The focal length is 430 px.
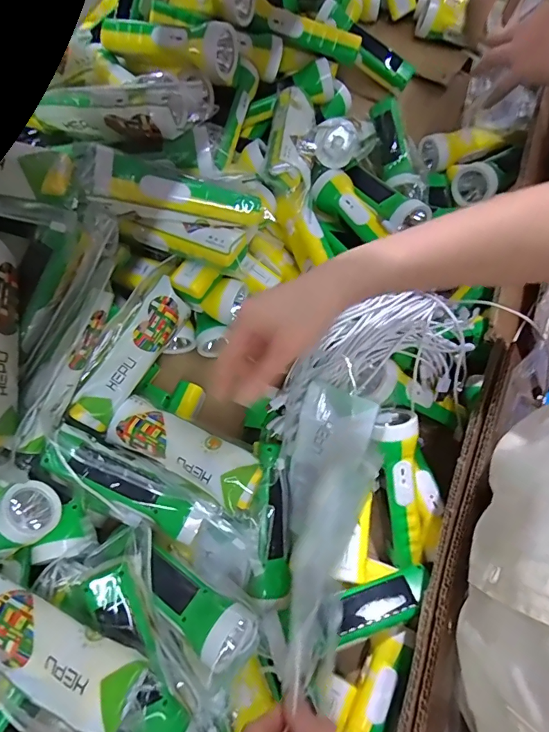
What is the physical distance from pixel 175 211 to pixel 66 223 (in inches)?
4.33

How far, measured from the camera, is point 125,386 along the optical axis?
17.41 inches

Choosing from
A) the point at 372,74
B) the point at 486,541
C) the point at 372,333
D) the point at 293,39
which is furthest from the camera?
the point at 372,74

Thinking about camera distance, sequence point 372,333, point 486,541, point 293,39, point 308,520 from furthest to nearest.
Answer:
point 293,39 → point 372,333 → point 308,520 → point 486,541

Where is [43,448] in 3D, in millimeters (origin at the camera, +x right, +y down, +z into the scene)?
(-224, 80, 413)

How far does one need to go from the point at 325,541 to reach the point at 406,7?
825 millimetres

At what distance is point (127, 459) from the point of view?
43.4 centimetres

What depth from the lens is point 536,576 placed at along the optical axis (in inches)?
8.87

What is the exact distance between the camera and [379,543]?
0.488 meters

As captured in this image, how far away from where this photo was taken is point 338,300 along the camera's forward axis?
35.4 cm

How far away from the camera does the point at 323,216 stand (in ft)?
1.815

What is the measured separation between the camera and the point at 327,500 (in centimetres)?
36.1

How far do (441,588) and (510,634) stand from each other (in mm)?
131

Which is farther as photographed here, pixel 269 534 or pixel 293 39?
pixel 293 39

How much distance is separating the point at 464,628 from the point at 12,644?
0.340m

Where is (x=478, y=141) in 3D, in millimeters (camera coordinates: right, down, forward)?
(289, -317, 602)

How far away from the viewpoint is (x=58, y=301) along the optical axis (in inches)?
15.19

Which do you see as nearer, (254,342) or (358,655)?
(254,342)

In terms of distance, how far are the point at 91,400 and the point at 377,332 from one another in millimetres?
298

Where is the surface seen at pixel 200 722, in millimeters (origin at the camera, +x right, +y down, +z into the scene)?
(-68, 328, 391)

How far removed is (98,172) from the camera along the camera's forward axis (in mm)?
386

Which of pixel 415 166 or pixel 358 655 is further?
pixel 415 166

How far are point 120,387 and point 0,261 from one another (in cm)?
15.5
